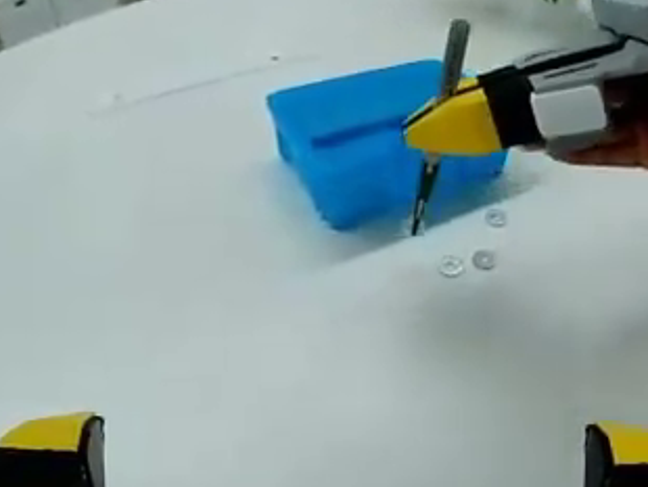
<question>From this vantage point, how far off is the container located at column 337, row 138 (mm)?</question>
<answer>Looks like 372mm.</answer>
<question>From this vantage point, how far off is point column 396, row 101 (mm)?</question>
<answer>Looks like 383mm.</answer>
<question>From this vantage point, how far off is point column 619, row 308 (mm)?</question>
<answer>Looks like 237mm.</answer>
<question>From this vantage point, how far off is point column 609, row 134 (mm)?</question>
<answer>Looks like 180mm.</answer>
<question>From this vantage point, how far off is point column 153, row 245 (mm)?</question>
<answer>Looks like 301mm.</answer>
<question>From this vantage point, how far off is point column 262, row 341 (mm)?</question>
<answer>Looks like 245mm.</answer>
